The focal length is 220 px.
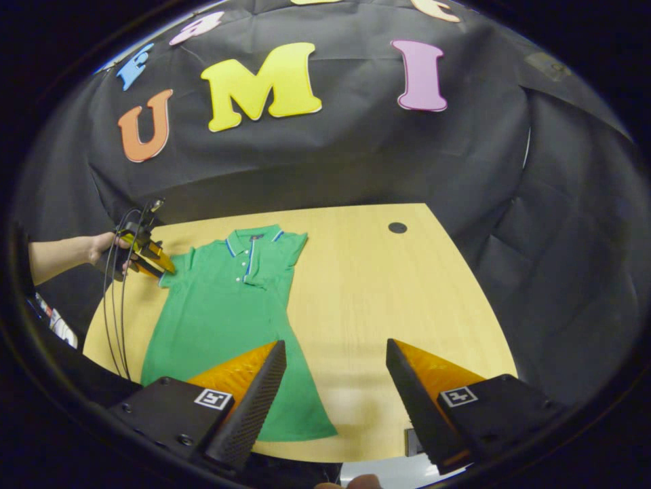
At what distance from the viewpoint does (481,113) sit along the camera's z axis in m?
0.428

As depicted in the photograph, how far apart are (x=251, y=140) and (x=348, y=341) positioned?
64.2cm

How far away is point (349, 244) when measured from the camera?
55.5cm

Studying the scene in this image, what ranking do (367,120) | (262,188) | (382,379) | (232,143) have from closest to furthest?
(382,379), (367,120), (232,143), (262,188)

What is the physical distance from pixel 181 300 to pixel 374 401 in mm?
474

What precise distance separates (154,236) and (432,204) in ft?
3.681

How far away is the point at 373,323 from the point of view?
1.179ft

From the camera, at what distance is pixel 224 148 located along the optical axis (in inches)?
22.34

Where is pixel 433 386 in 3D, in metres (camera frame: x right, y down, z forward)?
(0.052, 0.077, 0.073)

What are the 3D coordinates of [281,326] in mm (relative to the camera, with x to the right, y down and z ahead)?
(-83, 170, 369)

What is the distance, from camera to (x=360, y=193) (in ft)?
2.268

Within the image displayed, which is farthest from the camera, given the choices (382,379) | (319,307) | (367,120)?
(367,120)

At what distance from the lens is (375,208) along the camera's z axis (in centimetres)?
70.5

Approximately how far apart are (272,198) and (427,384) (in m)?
0.710

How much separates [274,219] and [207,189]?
0.278 meters

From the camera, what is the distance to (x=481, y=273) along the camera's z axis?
816mm

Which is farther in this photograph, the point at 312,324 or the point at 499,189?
the point at 499,189

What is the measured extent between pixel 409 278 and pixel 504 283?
25.06 inches

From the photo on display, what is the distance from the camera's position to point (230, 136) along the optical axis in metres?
0.545

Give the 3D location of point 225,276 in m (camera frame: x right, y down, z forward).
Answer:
(-0.248, 0.087, 0.493)

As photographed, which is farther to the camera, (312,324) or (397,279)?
(397,279)

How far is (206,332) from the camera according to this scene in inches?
13.96

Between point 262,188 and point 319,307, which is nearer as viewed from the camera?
point 319,307
